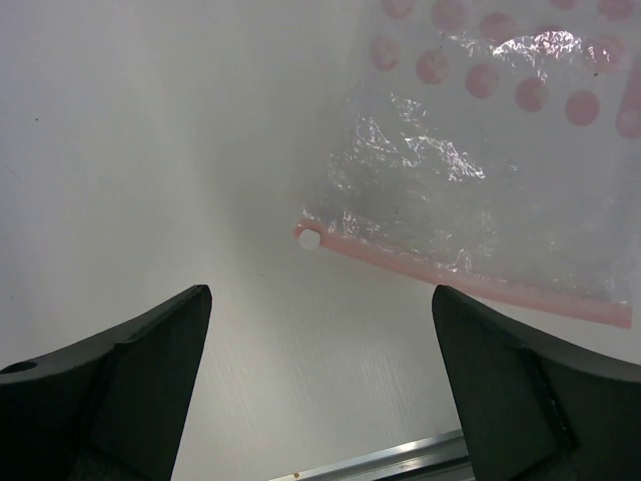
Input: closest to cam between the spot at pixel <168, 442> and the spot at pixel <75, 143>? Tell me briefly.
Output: Should be the spot at pixel <168, 442>.
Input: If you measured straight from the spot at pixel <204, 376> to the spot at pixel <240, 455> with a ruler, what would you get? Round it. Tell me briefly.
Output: Roughly 7 cm.
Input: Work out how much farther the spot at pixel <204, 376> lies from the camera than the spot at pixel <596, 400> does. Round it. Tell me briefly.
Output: by 26 cm
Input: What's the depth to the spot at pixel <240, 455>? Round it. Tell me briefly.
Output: About 33 cm.
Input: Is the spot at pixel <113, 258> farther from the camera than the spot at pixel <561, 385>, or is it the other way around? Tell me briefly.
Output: The spot at pixel <113, 258> is farther.
